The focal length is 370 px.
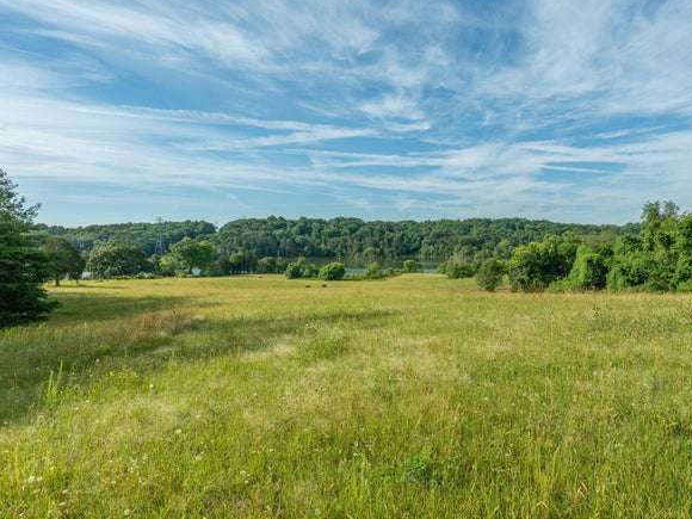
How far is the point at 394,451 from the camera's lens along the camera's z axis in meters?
4.35

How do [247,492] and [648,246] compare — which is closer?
[247,492]

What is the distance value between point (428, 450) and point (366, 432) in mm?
1003

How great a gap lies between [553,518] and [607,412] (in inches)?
99.7

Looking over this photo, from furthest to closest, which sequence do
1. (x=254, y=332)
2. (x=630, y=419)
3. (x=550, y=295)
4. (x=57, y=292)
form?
(x=57, y=292) → (x=550, y=295) → (x=254, y=332) → (x=630, y=419)

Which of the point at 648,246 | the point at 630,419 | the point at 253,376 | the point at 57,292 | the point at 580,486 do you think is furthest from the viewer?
the point at 57,292

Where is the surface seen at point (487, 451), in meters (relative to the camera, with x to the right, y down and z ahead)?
(1.64, 2.21, 4.15)

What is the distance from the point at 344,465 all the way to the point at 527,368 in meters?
4.95

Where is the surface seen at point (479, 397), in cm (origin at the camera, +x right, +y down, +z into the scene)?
(217, 224, 582)

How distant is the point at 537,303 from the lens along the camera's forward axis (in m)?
20.1

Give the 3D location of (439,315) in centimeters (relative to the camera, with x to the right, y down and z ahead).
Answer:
(432, 258, 1645)

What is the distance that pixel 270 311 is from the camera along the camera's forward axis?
19.8 metres

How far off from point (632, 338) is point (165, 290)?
44335mm

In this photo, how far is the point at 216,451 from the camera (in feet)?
14.7

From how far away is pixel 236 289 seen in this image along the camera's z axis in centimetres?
4789

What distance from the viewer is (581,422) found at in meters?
4.72

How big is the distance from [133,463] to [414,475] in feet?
10.0

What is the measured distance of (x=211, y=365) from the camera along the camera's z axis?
8575mm

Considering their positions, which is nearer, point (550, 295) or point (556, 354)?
point (556, 354)

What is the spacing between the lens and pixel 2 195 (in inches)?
1099

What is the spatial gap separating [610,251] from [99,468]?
43118mm

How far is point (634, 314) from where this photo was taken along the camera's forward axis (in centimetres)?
1310

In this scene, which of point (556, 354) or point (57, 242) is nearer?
point (556, 354)
